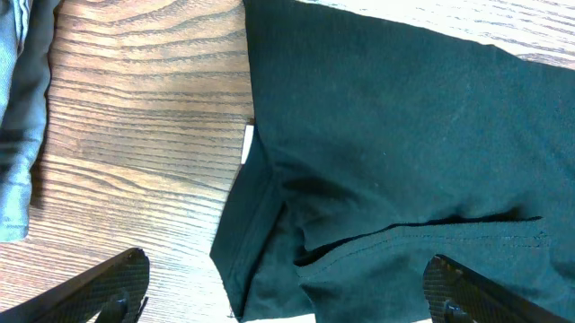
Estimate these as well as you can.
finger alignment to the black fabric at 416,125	7.5 centimeters to the right / 1.7 centimeters up
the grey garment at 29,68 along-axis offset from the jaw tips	10.0 centimeters
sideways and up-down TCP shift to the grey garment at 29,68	14.7 centimeters to the left / 4.8 centimeters up
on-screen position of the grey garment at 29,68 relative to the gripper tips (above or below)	above
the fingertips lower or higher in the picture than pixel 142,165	lower
